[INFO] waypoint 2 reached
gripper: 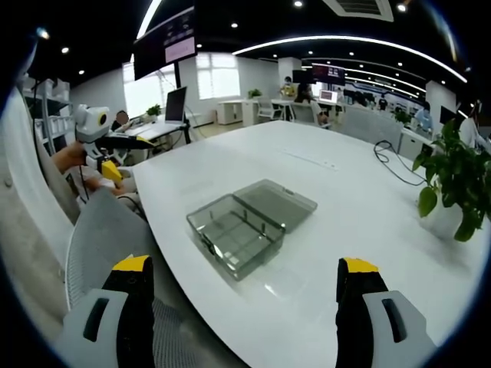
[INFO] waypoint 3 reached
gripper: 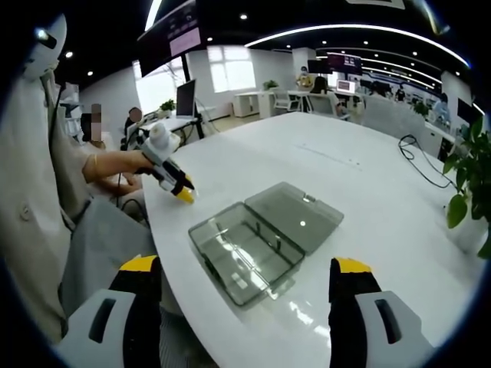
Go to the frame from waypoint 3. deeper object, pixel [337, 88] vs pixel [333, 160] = pixel [337, 88]
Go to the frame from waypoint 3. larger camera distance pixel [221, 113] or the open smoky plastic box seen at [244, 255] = pixel [221, 113]
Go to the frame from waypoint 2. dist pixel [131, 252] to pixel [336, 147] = 36.0 inches
